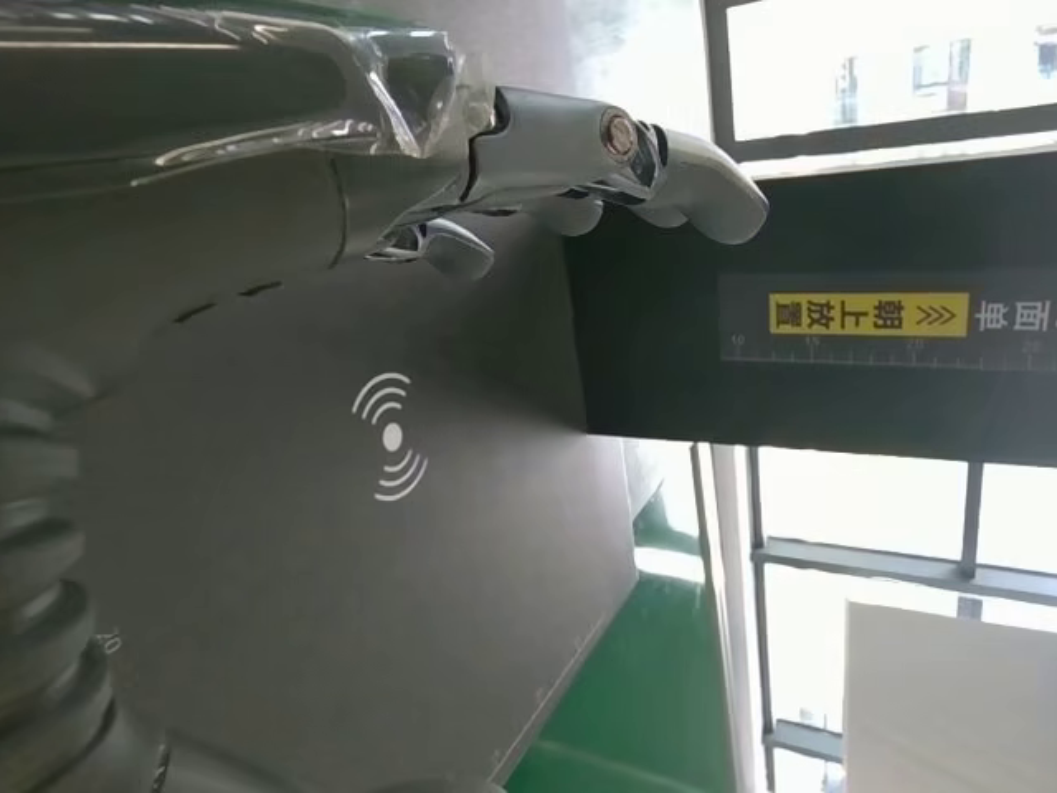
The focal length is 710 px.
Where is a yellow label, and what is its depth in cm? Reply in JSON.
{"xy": [917, 314], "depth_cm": 32.8}
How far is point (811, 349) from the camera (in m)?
0.354
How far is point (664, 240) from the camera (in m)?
0.370
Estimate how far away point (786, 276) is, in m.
0.347
